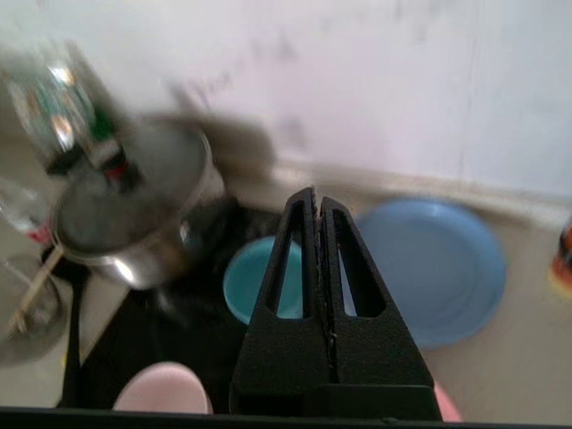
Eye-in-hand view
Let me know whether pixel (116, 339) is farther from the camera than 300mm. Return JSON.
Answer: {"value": true}
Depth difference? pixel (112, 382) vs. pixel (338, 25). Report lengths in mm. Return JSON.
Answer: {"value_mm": 70}
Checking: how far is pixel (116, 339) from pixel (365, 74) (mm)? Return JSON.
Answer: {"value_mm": 474}
